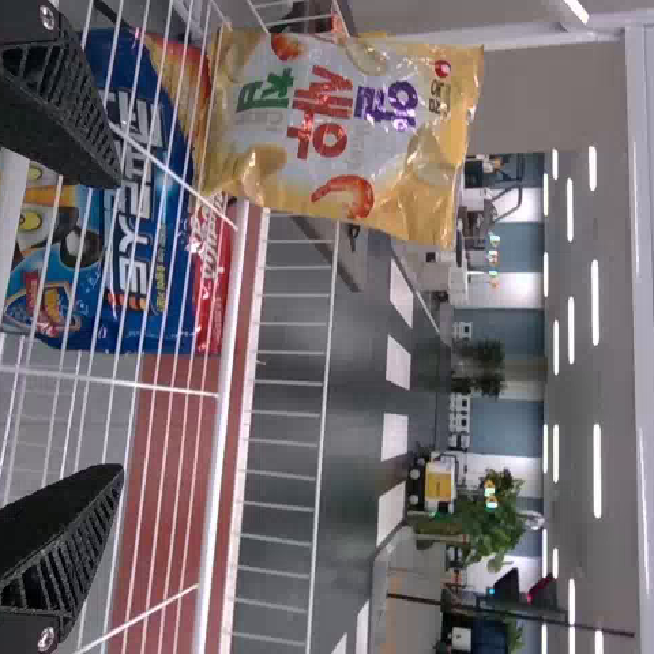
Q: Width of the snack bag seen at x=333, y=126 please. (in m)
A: 0.153
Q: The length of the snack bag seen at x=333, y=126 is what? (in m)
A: 0.221
